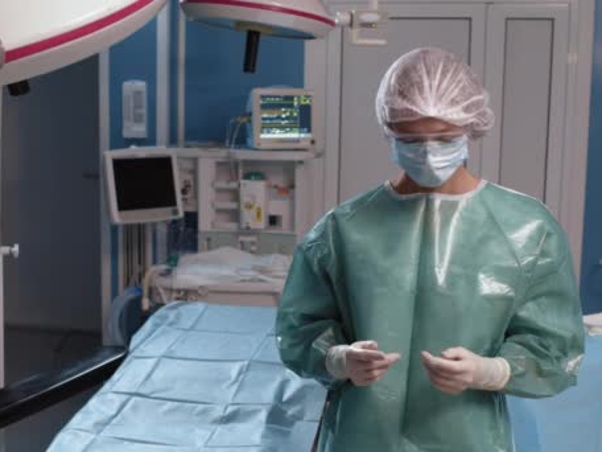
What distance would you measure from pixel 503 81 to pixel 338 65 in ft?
2.85

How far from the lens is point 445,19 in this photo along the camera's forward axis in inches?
162

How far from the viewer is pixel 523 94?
4.13m

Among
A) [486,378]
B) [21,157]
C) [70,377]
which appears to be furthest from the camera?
[21,157]

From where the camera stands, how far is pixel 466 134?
1374 millimetres

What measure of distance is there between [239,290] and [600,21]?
7.66 ft

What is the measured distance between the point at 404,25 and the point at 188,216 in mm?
1523

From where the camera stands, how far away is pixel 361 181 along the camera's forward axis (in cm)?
425

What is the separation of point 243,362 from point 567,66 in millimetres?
2613

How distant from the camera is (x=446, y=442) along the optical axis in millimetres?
1383

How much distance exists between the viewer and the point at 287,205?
12.6ft

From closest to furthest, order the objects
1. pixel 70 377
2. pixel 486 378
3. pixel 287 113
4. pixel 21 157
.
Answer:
pixel 486 378 → pixel 70 377 → pixel 287 113 → pixel 21 157

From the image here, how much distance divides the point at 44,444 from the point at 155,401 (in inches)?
66.8

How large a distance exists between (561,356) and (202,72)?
315 cm

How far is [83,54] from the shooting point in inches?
26.9

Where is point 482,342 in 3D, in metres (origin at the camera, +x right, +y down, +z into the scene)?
(0.32, 0.20, 1.37)

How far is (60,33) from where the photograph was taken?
64 cm

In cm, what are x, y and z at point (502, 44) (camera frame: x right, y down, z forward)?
(105, -95, 409)

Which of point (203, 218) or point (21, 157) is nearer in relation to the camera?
point (203, 218)

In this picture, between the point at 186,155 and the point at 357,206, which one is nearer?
the point at 357,206

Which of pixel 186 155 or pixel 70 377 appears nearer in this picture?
pixel 70 377

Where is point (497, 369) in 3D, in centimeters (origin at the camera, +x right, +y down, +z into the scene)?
(32, 23, 129)

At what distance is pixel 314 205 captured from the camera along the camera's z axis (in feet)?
13.9
